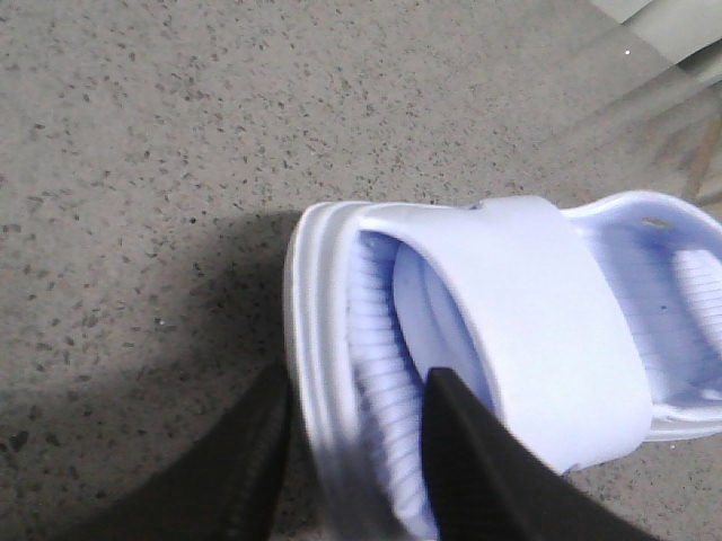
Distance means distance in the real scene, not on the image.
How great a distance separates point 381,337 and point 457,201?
0.139 m

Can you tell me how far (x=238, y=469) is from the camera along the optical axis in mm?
74

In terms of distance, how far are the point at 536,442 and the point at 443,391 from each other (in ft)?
0.171

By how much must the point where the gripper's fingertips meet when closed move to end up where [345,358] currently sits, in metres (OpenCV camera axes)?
(-0.003, -0.009, 0.004)

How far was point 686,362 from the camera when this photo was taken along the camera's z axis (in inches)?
8.55

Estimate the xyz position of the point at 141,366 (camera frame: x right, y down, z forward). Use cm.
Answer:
(-5.8, 3.1, 14.7)

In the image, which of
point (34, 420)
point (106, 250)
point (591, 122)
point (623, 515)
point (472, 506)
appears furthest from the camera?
point (591, 122)

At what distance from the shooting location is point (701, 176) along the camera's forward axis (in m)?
0.592

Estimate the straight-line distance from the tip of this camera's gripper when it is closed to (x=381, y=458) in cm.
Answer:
2.5

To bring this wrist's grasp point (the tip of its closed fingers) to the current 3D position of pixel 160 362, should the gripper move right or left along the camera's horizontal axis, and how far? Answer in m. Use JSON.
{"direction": "left", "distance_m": 0.054}

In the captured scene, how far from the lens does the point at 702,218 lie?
0.215 metres

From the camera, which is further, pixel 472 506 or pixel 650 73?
pixel 650 73

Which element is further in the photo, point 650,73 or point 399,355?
point 650,73

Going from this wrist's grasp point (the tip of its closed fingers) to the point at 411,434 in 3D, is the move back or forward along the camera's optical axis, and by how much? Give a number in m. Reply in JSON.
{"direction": "forward", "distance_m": 0.028}

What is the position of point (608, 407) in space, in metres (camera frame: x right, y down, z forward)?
(0.067, 0.043, 0.152)

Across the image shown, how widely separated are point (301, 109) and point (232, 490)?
0.177 meters

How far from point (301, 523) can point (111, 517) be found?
11.0 cm

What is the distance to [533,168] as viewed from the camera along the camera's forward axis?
1.116ft

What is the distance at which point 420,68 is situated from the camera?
0.969 ft

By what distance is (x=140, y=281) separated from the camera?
156 mm

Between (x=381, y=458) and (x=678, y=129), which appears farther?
(x=678, y=129)

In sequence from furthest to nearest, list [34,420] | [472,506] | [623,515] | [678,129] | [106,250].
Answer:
[678,129], [623,515], [106,250], [34,420], [472,506]

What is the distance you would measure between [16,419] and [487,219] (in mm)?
135

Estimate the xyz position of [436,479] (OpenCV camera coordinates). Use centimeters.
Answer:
(1.4, 4.3, 10.4)

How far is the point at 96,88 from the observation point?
16.8 cm

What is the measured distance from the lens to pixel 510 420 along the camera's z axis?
13.4 cm

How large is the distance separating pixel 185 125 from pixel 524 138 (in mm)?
230
